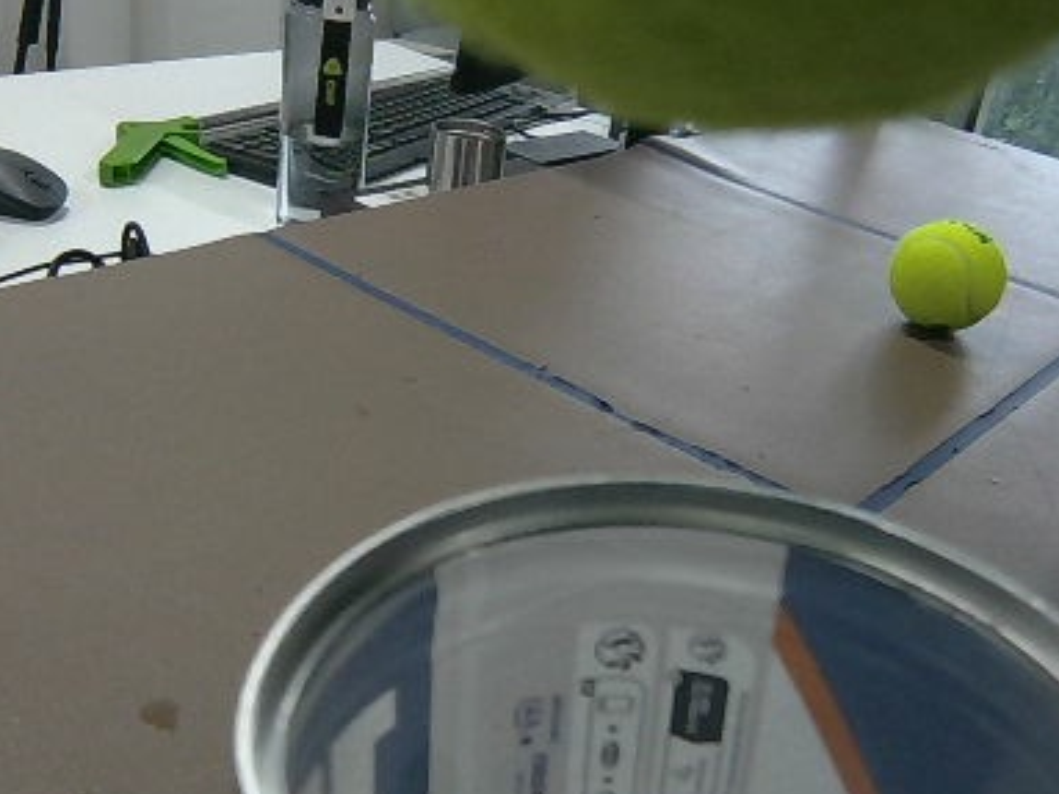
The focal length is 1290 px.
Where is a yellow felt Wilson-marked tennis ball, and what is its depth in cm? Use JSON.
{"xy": [947, 269], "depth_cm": 74.7}
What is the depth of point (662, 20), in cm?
8.5
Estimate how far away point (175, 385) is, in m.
0.59
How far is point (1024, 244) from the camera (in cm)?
96.7
